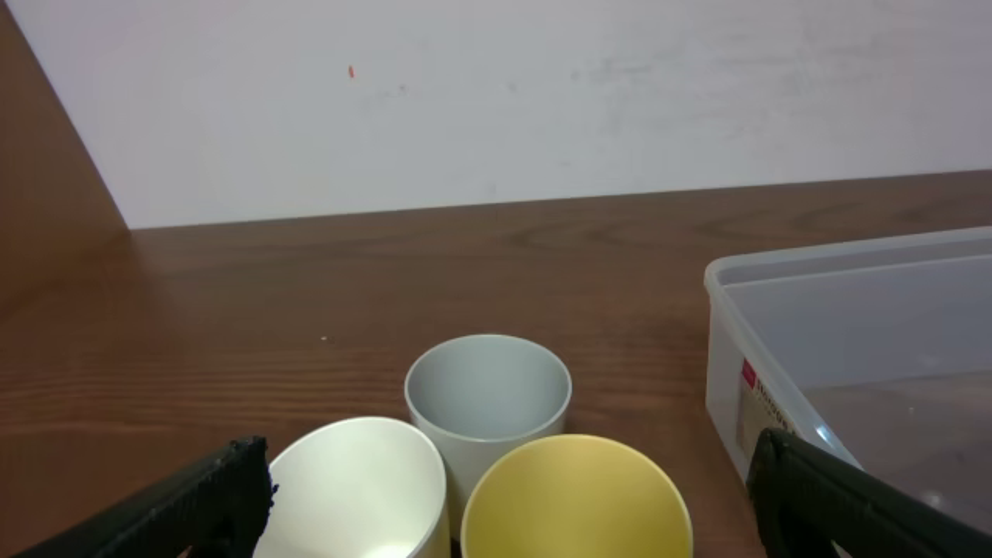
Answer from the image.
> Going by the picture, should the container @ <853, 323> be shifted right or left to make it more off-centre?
right
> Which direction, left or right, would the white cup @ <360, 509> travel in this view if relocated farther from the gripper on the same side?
left
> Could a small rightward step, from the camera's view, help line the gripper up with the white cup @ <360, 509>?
no
